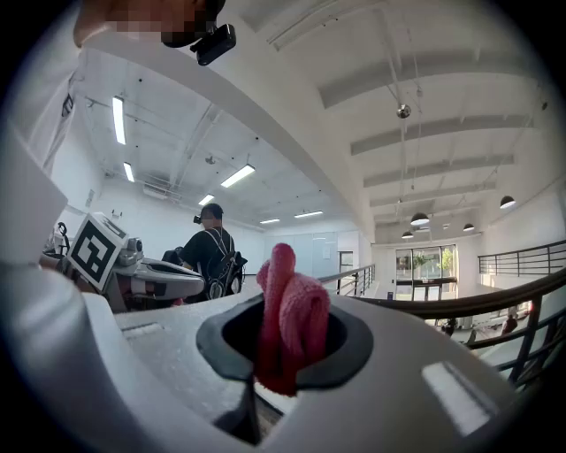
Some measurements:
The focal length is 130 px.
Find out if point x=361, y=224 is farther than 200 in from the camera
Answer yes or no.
No
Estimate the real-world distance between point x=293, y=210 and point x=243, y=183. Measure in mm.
2621 mm
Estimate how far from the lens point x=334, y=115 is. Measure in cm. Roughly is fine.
202 cm
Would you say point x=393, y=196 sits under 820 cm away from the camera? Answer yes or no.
Yes
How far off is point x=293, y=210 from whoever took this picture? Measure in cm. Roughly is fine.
622 cm
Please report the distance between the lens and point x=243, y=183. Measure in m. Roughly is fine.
4.51 m
